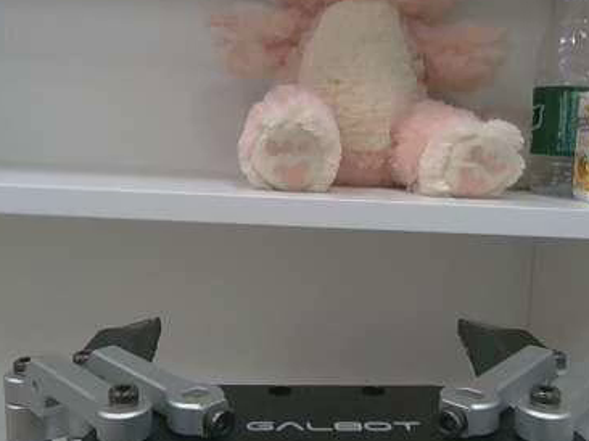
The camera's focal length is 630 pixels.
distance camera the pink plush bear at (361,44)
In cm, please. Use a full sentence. The z-distance from the camera to the pink plush bear at (361,44) is 49.4 centimetres.
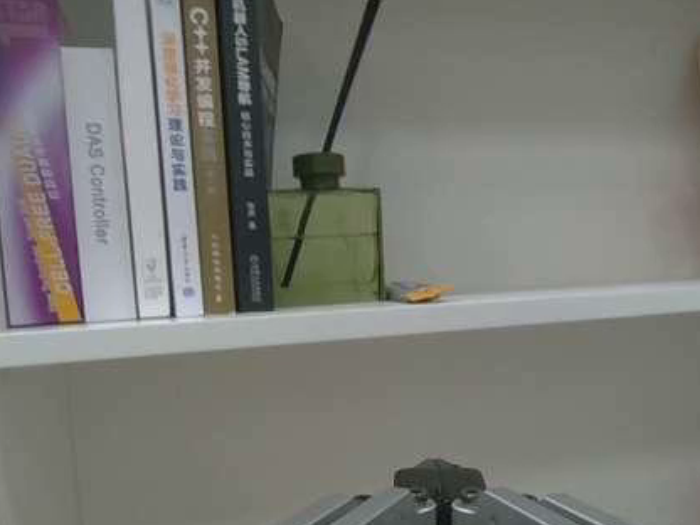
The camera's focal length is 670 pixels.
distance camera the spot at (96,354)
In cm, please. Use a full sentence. The z-distance from the camera to the spot at (96,354) is 37.4 centimetres.
